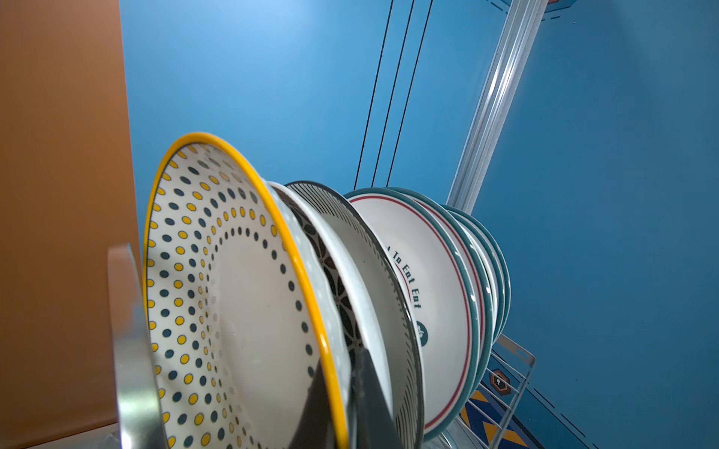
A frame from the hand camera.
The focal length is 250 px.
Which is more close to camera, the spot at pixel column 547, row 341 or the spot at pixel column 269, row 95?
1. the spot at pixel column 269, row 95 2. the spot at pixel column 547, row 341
1
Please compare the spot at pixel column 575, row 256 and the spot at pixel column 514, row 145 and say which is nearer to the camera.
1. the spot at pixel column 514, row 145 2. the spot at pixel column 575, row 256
2
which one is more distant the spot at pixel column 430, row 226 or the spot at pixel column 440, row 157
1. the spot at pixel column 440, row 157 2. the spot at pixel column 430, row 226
1
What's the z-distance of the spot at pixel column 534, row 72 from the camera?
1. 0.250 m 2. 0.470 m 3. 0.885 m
2
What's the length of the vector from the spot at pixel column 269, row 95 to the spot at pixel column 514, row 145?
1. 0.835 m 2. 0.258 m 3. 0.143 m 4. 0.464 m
4
